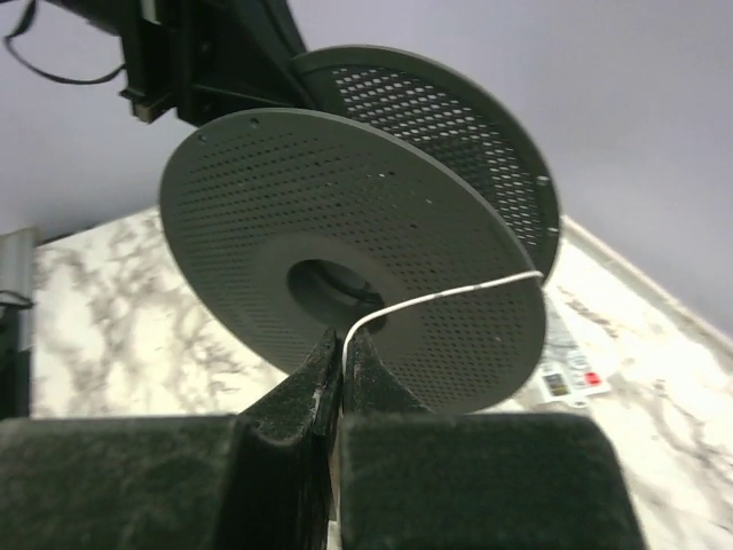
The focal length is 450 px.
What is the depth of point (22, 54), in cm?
60.7
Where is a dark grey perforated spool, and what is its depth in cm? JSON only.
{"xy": [397, 92], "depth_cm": 20.5}
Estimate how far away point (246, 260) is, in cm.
21.8
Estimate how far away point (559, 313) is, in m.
0.551
